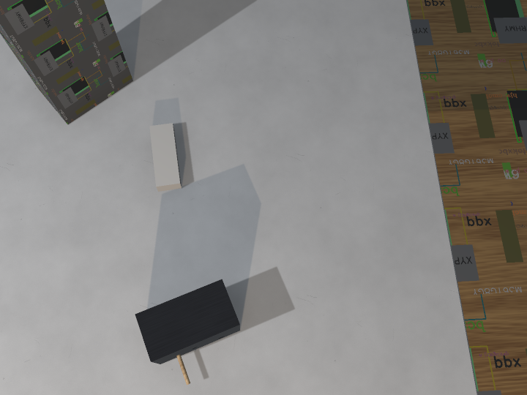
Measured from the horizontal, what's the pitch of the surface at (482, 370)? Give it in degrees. 0°
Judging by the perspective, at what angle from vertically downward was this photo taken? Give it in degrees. 20°
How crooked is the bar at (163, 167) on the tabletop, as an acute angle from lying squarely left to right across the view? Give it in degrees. 80°
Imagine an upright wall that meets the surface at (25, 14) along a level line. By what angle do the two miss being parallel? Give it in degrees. 0°
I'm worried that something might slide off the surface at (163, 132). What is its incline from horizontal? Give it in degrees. 0°
